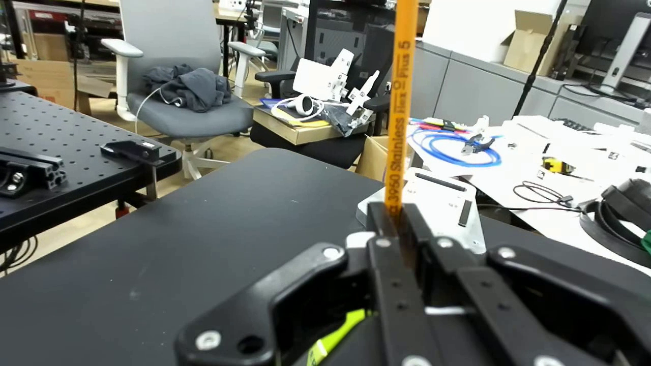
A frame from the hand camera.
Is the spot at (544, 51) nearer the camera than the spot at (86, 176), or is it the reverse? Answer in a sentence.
It looks like the spot at (86, 176) is nearer.
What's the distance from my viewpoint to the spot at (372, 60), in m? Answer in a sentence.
It's roughly 2.41 metres from the lens.
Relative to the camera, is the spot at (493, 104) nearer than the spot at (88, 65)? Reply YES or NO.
YES.
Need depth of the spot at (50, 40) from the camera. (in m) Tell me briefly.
Roughly 3.29 metres.
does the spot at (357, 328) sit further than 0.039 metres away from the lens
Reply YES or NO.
YES.
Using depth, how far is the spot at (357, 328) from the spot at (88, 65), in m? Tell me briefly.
Best guess: 4.30 metres.
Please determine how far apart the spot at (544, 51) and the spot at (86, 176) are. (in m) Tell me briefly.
About 2.18 metres.
